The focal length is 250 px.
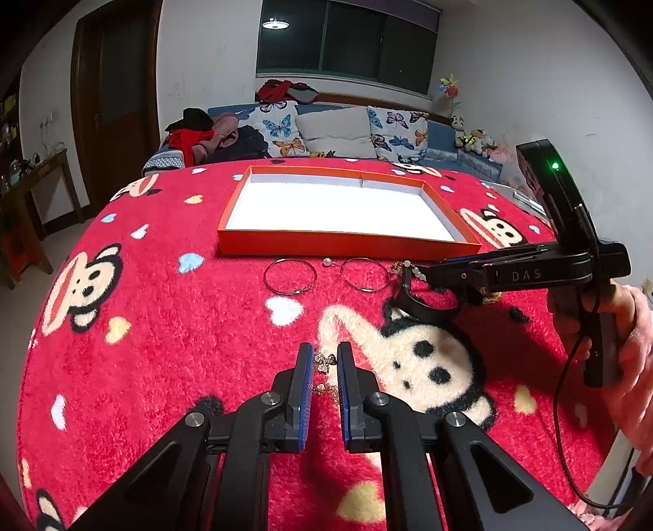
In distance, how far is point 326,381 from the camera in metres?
0.162

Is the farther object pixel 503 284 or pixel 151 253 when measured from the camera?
pixel 151 253

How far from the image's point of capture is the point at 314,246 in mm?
246

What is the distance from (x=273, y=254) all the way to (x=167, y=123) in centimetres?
202.6

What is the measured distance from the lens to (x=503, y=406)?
149mm

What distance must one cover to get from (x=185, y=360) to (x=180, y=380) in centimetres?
1.7

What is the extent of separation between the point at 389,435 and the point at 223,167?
1.707 ft

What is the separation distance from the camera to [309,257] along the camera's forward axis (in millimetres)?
255

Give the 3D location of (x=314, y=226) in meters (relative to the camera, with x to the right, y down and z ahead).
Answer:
(-0.015, -0.068, 0.294)

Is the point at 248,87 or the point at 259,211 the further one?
the point at 248,87

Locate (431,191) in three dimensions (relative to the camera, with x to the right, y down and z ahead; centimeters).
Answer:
(17.5, -15.4, 37.3)

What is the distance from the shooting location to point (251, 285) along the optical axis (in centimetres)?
22.0

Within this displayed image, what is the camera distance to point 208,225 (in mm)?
284

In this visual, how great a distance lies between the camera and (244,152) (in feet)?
4.059

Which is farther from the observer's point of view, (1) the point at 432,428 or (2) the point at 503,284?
(2) the point at 503,284

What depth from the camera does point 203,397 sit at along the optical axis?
0.465 ft

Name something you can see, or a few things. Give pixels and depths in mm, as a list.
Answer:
- white floor (340, 208): 335 mm
- red plush cartoon-monkey blanket (163, 326): 176 mm

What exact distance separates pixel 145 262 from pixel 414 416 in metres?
0.287
